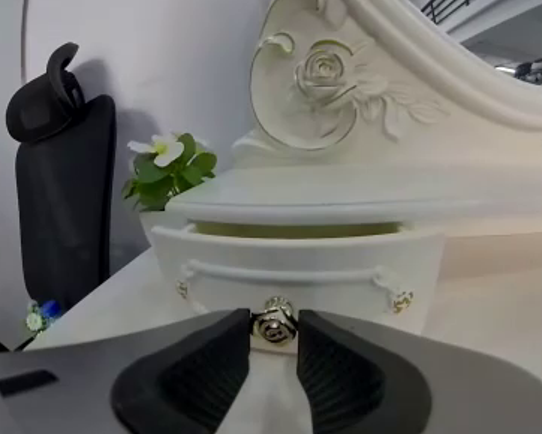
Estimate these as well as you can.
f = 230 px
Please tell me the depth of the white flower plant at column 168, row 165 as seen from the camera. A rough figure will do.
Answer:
0.19 m.
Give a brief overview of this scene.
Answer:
A gripper with two black ribbed fingers is at the knob of a small, slightly open white drawer on an ornate piece of white furniture. Carved rose and leaf decoration rises above the drawer, and a leafy plant with a white flower sits beside it. A black chair back and a pale wall are visible on the left.
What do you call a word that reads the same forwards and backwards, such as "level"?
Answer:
A word that reads the same in both directions is called a palindrome.
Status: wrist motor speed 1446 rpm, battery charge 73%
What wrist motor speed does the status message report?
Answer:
The reported wrist motor speed is 1446 rpm.
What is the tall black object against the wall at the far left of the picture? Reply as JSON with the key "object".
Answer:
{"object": "office chair"}
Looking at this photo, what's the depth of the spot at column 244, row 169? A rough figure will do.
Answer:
0.26 m.
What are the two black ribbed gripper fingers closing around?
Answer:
The drawer's knob
